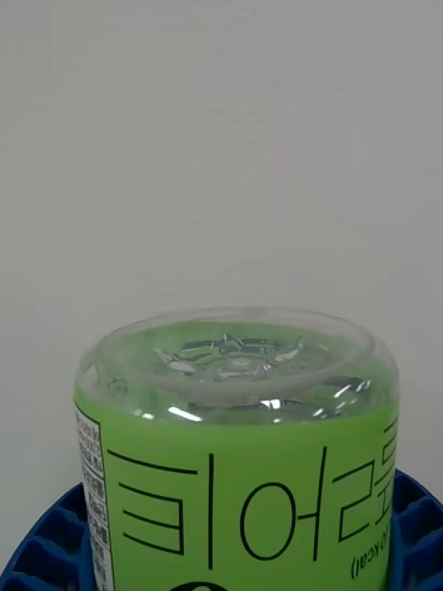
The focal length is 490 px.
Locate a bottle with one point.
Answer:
(238, 503)

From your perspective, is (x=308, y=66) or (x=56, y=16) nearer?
(x=56, y=16)

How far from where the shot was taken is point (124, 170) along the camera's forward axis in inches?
8.84

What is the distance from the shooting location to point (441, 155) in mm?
249

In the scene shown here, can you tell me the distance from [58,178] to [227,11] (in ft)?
0.344

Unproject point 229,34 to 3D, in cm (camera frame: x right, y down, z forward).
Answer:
(0.4, -11.6, 22.3)

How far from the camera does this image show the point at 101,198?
22.5cm

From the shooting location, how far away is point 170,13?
0.713 feet

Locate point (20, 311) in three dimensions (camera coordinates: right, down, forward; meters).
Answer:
(-0.090, 0.007, 0.226)

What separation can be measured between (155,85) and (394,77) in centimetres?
11.7

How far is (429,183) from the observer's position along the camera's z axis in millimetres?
248

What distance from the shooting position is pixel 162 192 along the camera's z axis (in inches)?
8.96

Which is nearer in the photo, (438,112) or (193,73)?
(193,73)

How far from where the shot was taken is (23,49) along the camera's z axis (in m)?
0.213

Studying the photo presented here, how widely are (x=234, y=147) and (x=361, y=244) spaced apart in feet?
0.255

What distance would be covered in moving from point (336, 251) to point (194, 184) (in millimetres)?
75

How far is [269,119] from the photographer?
0.755 ft
